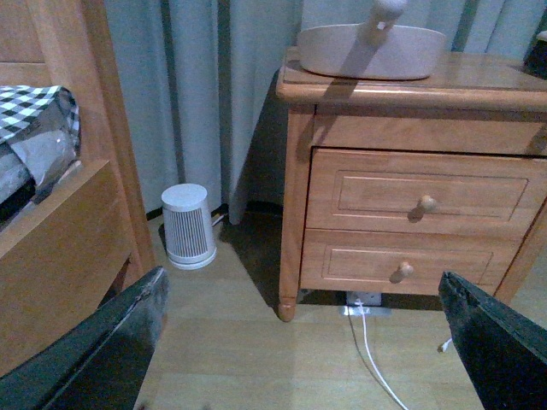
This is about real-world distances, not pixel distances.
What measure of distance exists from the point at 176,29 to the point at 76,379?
795mm

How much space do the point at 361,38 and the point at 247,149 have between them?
46.2cm

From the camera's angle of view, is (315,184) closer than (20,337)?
No

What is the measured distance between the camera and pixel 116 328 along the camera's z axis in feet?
0.25

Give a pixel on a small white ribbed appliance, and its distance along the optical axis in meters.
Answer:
(189, 225), 0.831 meters

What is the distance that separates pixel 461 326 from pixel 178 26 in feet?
2.60

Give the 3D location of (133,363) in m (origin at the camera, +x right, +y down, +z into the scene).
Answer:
(-0.033, 0.036, 0.080)

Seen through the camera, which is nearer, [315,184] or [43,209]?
[43,209]

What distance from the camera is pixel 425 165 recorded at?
493mm

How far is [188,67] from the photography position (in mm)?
758

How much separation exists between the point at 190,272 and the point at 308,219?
416 millimetres

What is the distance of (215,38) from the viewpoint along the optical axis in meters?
0.77

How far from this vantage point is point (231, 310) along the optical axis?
0.75m

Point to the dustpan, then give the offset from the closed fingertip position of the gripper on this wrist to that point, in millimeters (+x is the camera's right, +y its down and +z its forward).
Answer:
(369, 50), offset (114, -223, 329)

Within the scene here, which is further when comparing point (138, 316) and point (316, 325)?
point (316, 325)

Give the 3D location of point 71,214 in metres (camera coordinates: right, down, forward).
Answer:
(-0.233, 0.006, 0.391)

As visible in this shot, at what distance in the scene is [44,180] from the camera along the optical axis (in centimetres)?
37.0

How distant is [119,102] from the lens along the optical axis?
478 mm

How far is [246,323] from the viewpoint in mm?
726
